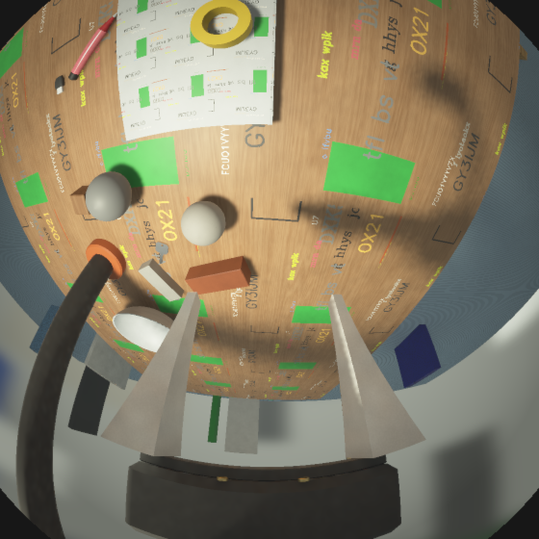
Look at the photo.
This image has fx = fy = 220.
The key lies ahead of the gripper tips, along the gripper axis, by 16 cm.
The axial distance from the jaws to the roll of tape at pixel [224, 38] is 12 cm.
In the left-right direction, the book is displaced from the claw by 7 cm to the left.
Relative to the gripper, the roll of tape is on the left.
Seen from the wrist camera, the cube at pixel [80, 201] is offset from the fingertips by 27 cm to the left.
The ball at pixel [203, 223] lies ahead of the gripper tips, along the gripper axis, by 11 cm.
